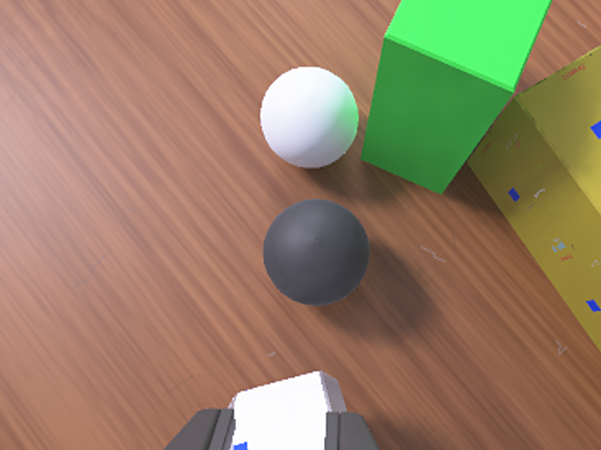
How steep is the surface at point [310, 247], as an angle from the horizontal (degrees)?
10°

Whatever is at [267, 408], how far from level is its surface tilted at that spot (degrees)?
61°

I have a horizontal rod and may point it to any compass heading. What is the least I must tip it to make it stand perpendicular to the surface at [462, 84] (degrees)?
0°

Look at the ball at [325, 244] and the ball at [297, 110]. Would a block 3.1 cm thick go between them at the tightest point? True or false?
False

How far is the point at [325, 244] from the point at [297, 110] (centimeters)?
5.1 cm

